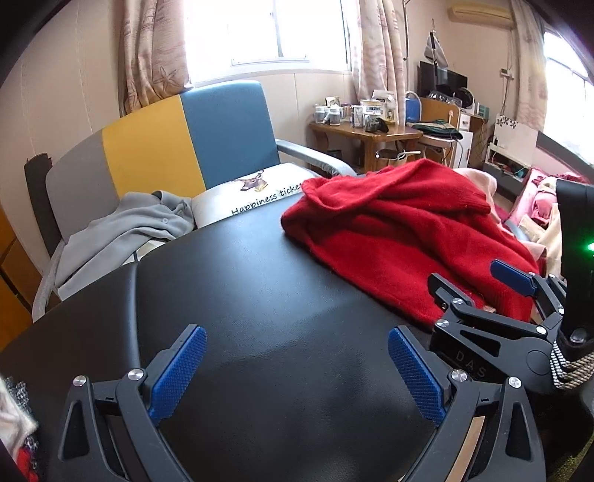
Q: Could you tell me how far apart pixel (391, 238) and the black padded worktop at (259, 296) really are (inches)? Leave out the unit.
A: 8.7
Q: Estimate, in the real 3D scene, the distance from pixel (262, 194) to pixel (182, 247). I need it in inches. Leave out the unit.
A: 14.9
Q: i need the depth for pixel (182, 247)
I need it in inches. Leave out the unit.
A: 17.6
Q: depth of the black padded worktop at (259, 296)
I need it in inches. Leave out the unit.
A: 12.9
Q: i need the depth for pixel (201, 116)
I need it in inches. Leave out the unit.
A: 30.0
